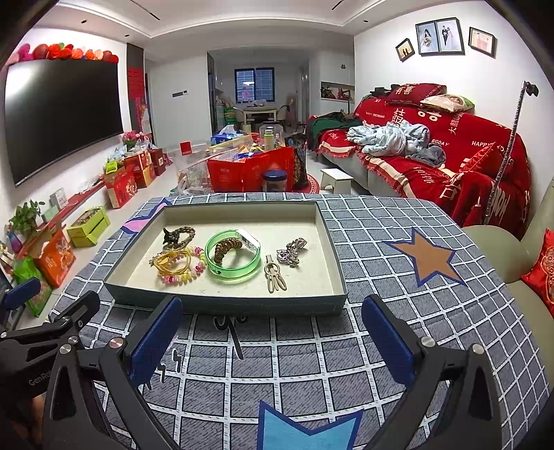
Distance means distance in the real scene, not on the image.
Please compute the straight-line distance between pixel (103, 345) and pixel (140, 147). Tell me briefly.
I'd say 2.66 m.
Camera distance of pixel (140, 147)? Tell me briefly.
I'd estimate 2.07 m.
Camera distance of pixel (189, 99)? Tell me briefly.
About 3.67 m.
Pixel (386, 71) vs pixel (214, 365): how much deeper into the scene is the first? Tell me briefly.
1.67 m.
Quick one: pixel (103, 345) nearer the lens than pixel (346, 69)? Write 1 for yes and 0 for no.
1
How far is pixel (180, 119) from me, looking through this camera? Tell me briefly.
Maybe 3.85 m.
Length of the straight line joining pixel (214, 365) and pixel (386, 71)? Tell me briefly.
Around 3.23 m.
